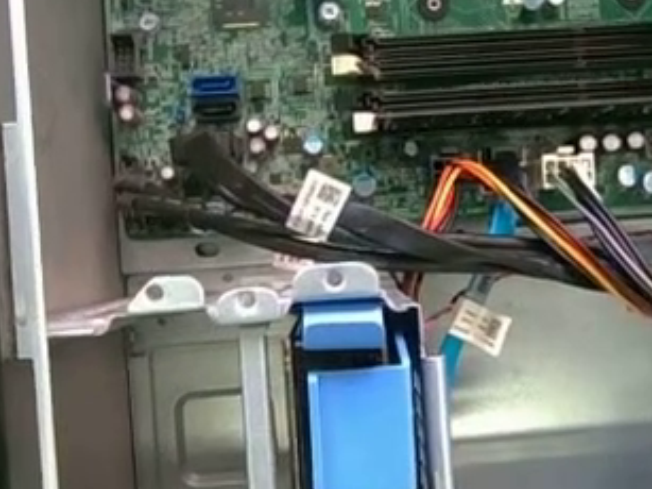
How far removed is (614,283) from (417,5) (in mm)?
127

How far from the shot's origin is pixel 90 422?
0.27 meters

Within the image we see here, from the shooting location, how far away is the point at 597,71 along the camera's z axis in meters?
0.31

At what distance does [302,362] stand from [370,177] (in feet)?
0.47

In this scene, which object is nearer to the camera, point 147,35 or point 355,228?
point 355,228

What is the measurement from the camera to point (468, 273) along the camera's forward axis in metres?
0.27

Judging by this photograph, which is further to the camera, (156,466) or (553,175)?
(156,466)

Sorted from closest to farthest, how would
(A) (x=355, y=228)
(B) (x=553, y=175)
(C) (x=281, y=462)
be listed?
(C) (x=281, y=462) → (A) (x=355, y=228) → (B) (x=553, y=175)

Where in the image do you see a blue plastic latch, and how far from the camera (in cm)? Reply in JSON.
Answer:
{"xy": [364, 428], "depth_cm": 17.0}

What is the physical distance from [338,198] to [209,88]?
0.09m

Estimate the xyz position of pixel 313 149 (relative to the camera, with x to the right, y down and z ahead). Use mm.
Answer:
(-4, -34, 303)

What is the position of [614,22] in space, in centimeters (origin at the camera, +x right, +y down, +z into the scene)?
(10.9, -8.3, 30.9)

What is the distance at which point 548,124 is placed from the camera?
0.991ft

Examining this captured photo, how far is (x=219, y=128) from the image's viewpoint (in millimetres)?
308

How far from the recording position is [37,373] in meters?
0.16

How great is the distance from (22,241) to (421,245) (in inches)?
4.67

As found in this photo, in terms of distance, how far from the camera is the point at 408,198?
30.9cm

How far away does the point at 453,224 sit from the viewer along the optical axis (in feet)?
0.96
